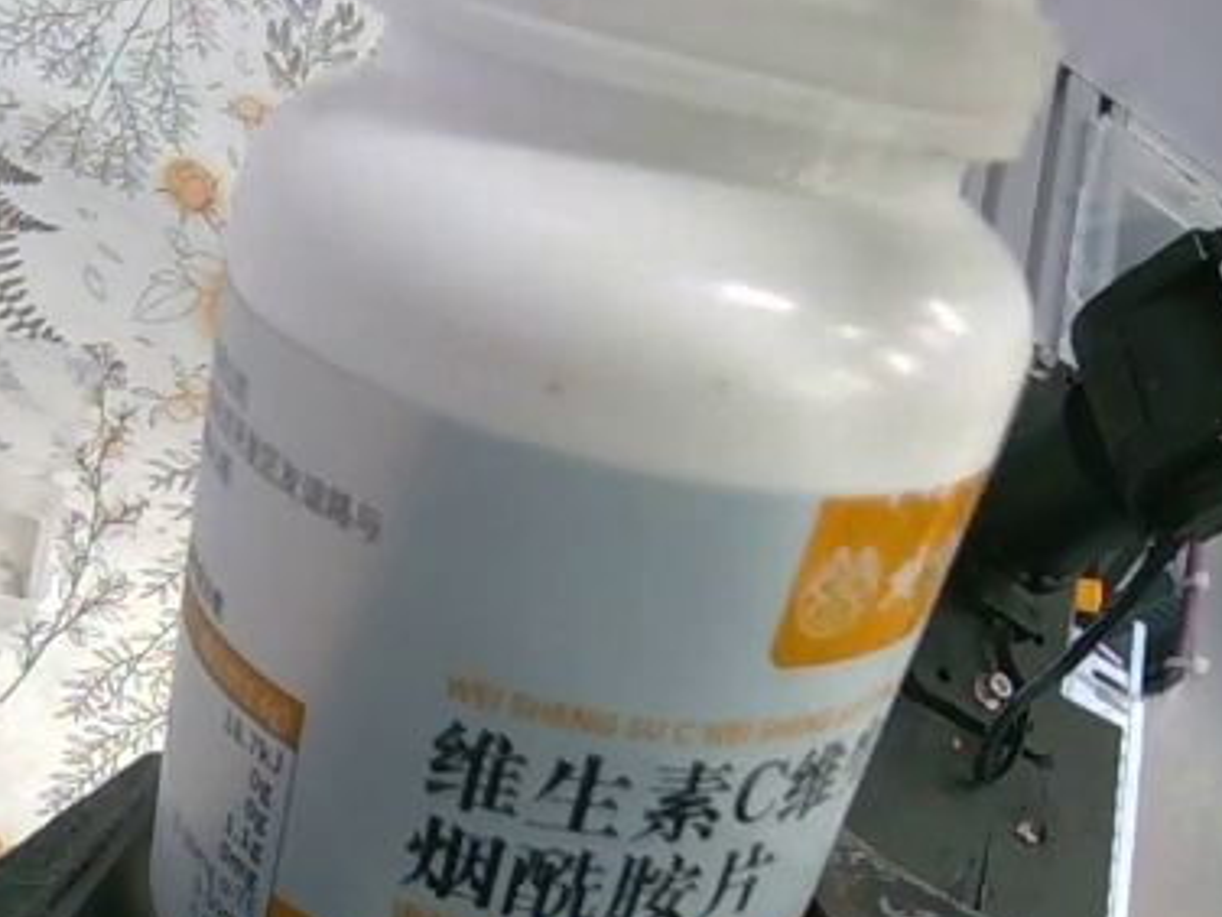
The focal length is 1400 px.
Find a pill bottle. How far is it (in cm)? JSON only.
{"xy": [612, 466], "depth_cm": 7.2}
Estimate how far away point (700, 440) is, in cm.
7.2
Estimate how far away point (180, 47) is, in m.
0.496
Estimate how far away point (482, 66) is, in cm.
7.3
